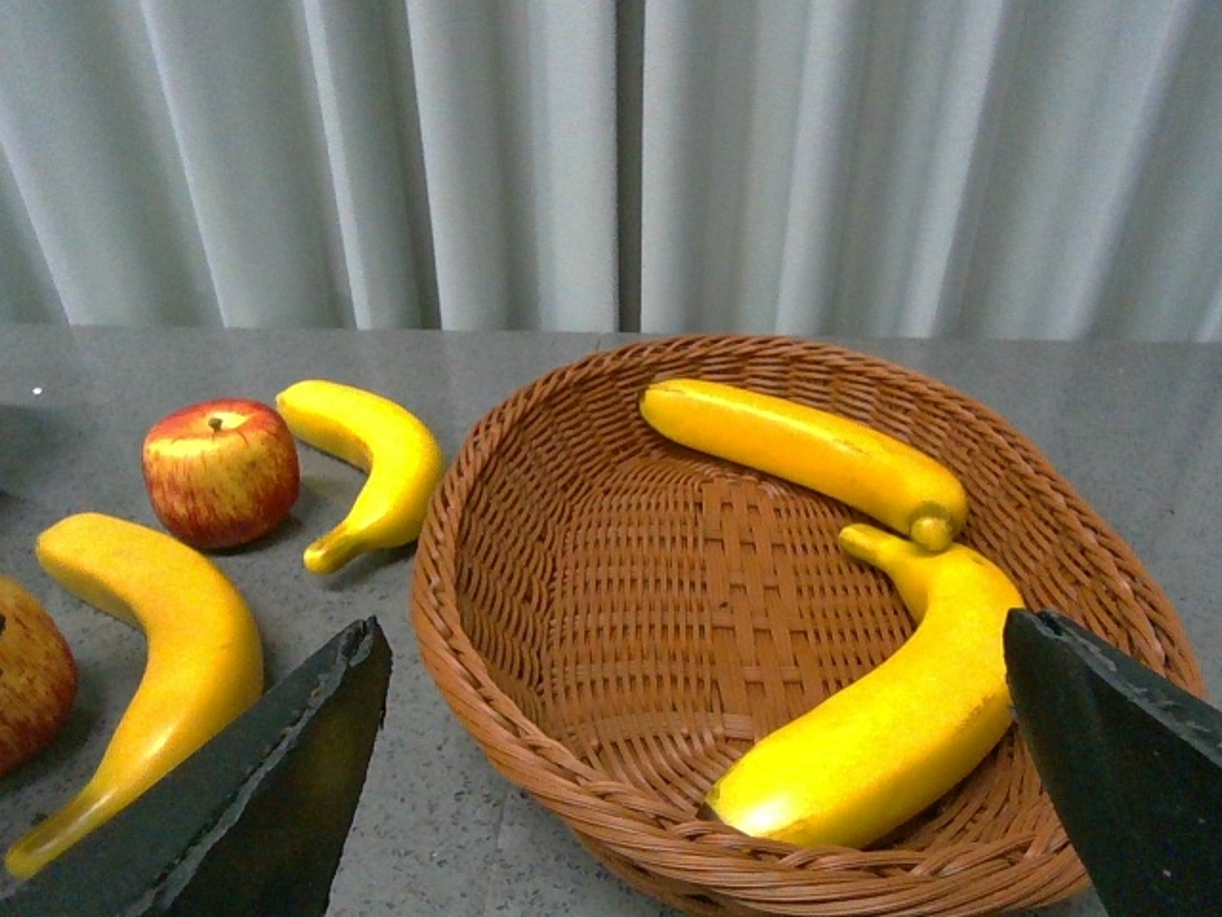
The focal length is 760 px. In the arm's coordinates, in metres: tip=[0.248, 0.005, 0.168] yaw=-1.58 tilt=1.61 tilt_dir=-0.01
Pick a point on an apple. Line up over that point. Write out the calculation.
Apple: pixel (222, 472)
Spot straight below the gripper: below the image
Error right in the image ≈ -0.193 m
Error up in the image ≈ 0.231 m
Image right, in the arm's axes = (cos(yaw), sin(yaw)) = (cos(-1.58), sin(-1.58)) = (-0.009, -1.000)
Image up, in the arm's axes = (-sin(yaw), cos(yaw)) = (1.000, -0.009)
Move = error right · image right + error up · image up = -0.193 · (-0.009, -1.000) + 0.231 · (1.000, -0.009) = (0.233, 0.191) m
Goal = tip + move = (0.248, 0.005) + (0.233, 0.191) = (0.481, 0.196) m
Distance to move = √(0.233² + 0.191²) = 0.301 m
Lined up before the move (within 0.02 m)? 0.301 ≥ 0.02, so no
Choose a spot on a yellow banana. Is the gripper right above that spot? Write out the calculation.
Yellow banana: pixel (138, 574)
Spot straight below the gripper: below the image
Error right in the image ≈ -0.207 m
Error up in the image ≈ 0.174 m
Image right, in the arm's axes = (cos(yaw), sin(yaw)) = (cos(-1.58), sin(-1.58)) = (-0.009, -1.000)
Image up, in the arm's axes = (-sin(yaw), cos(yaw)) = (1.000, -0.009)
Move = error right · image right + error up · image up = -0.207 · (-0.009, -1.000) + 0.174 · (1.000, -0.009) = (0.176, 0.205) m
Goal = tip + move = (0.248, 0.005) + (0.176, 0.205) = (0.424, 0.210) m
Distance to move = √(0.176² + 0.205²) = 0.270 m
Lined up (within 0.02 m)? 0.270 ≥ 0.02, so no
